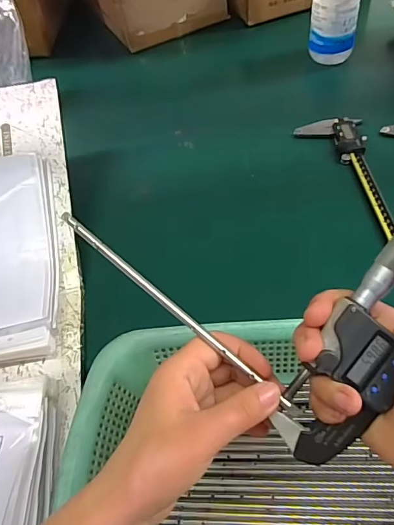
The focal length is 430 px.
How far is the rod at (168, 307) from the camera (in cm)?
26.9
